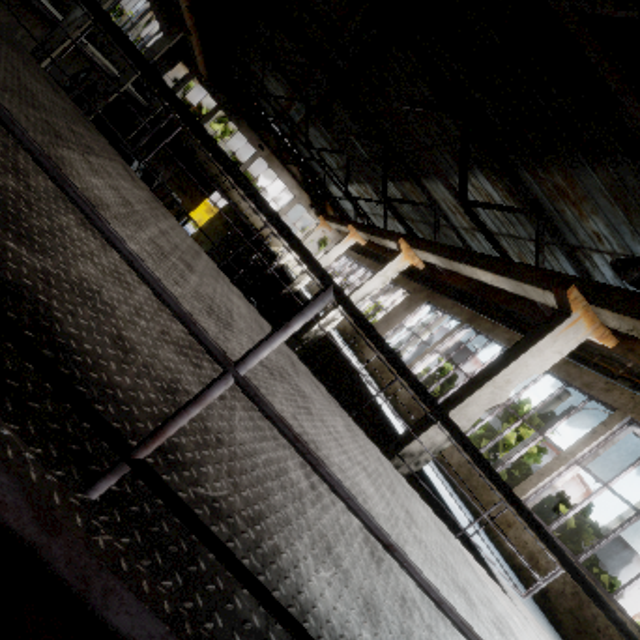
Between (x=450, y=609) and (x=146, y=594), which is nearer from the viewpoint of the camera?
(x=146, y=594)

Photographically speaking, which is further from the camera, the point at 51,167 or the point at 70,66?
the point at 70,66

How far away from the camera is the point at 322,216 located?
4020 centimetres

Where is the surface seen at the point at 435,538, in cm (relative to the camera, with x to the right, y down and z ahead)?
(95, 188, 550)

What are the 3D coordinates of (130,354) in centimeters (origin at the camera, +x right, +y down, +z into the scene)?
(-66, 12, 199)

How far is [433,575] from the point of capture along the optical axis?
4.09m

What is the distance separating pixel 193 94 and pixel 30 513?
149 ft

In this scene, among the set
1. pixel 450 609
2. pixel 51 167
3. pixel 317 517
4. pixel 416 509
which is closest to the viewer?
pixel 51 167

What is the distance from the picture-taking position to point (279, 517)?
2.19m

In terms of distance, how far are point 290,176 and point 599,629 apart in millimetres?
34942

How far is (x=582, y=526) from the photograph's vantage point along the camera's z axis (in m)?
31.9

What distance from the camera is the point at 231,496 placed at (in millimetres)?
1907

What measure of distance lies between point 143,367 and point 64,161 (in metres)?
1.85

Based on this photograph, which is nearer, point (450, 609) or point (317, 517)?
point (450, 609)

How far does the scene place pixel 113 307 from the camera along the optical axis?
7.17 feet

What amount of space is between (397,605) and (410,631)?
0.43ft

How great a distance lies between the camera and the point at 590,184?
37.5 ft

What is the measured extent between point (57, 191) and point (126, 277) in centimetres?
53

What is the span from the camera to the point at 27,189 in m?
2.27

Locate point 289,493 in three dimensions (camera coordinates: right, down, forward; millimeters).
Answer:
(-145, 707, 2511)

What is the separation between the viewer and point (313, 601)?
75.1 inches

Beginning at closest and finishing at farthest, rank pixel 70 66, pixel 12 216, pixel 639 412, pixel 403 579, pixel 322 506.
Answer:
pixel 12 216
pixel 322 506
pixel 403 579
pixel 639 412
pixel 70 66

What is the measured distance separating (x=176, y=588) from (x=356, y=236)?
91.6 ft
